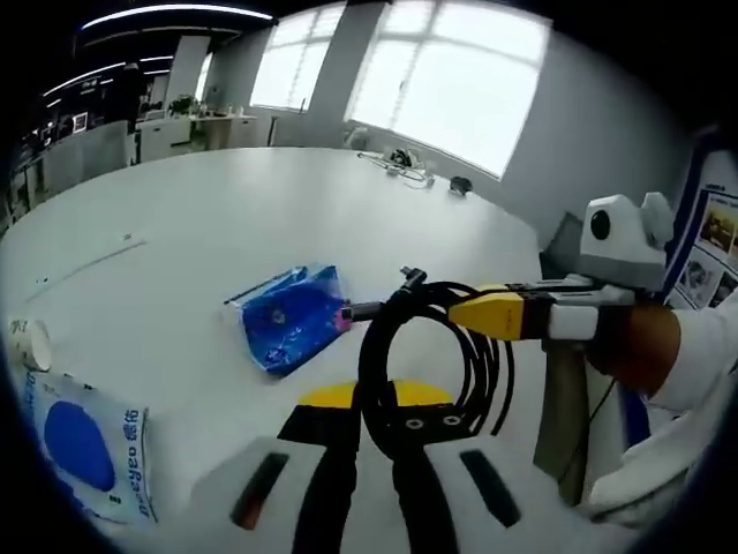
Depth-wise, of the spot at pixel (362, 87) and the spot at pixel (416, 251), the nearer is the spot at pixel (416, 251).
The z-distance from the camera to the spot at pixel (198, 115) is 190.3 cm.
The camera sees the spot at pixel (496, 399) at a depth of 22.9 cm.
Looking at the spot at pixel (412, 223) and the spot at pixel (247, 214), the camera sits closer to the spot at pixel (247, 214).
